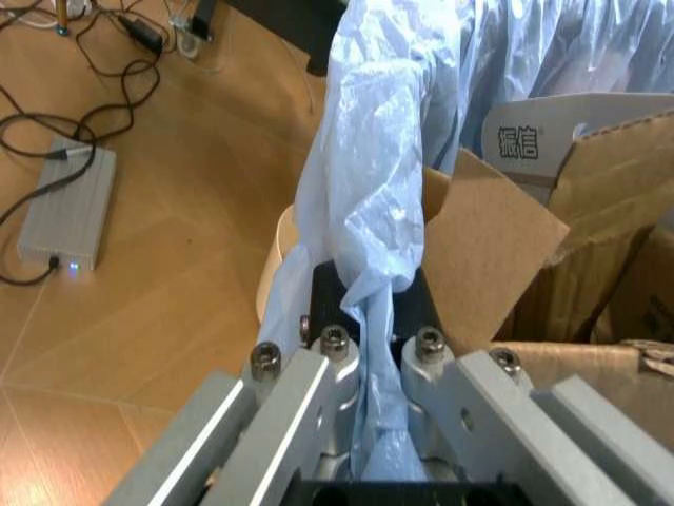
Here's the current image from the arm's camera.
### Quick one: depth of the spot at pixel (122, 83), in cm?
109.6 cm

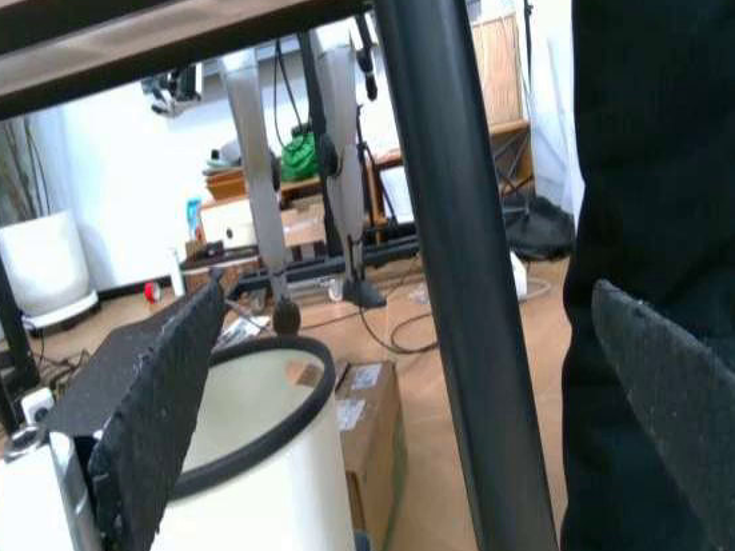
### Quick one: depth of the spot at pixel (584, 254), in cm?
45.3 cm

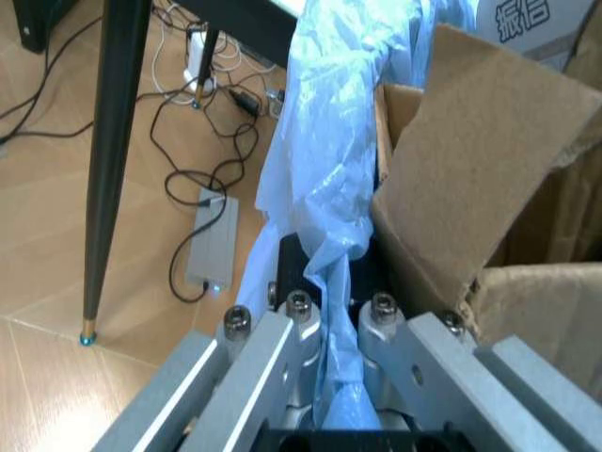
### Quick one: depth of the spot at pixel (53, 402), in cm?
67.3 cm

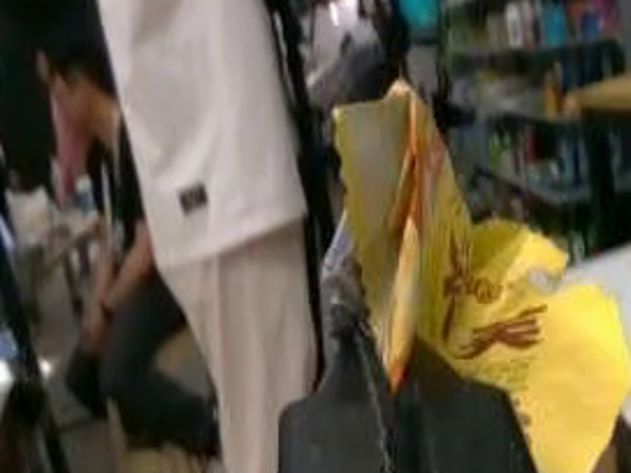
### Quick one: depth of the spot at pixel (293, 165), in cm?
129.3 cm

